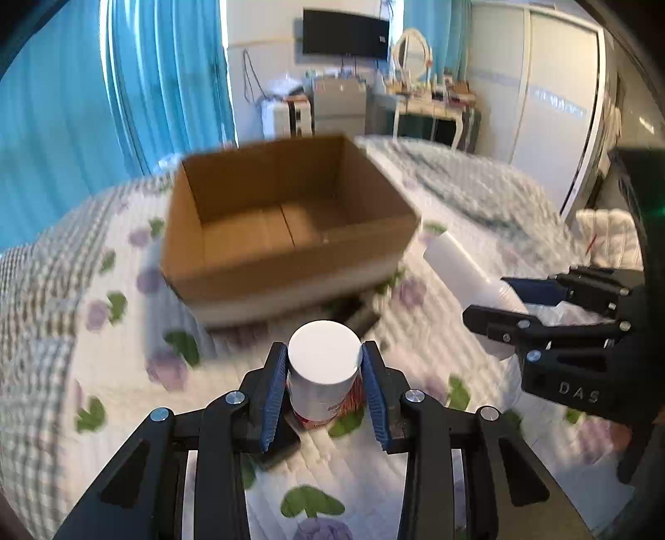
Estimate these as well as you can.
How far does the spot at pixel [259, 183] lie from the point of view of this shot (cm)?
approximately 31.8 centimeters

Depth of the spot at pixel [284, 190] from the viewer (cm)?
approximately 34.3 centimeters

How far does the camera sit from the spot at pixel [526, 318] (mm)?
approximately 110 millimeters

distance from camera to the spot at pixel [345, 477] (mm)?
approximately 167 millimeters

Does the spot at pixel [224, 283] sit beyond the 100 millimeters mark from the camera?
yes

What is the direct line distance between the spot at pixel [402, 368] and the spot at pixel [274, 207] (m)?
approximately 0.271 meters

